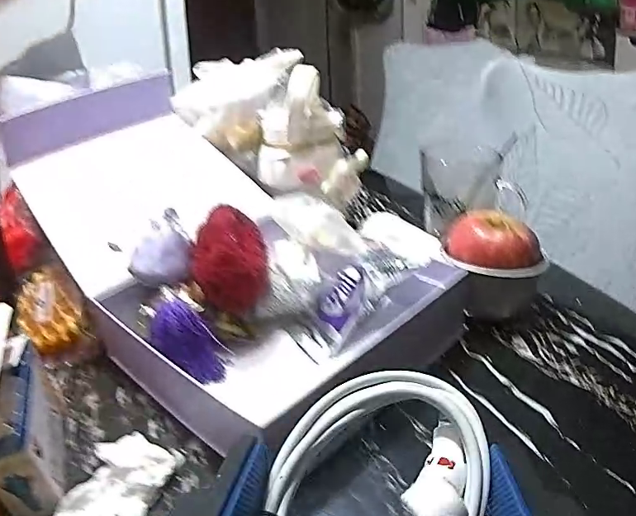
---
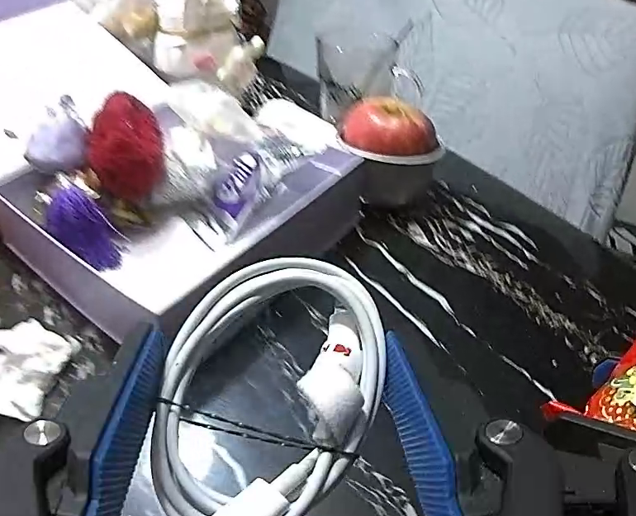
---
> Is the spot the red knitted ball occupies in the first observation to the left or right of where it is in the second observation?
right
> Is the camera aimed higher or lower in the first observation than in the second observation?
higher
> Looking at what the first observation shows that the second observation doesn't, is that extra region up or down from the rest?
up
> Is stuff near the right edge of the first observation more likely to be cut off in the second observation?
no
